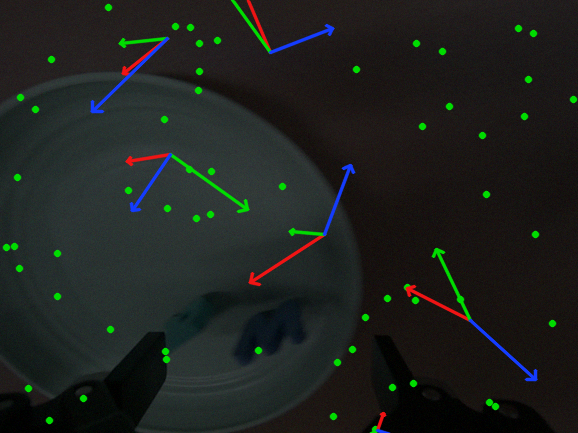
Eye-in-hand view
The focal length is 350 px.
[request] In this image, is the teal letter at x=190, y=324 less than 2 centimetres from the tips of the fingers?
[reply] no
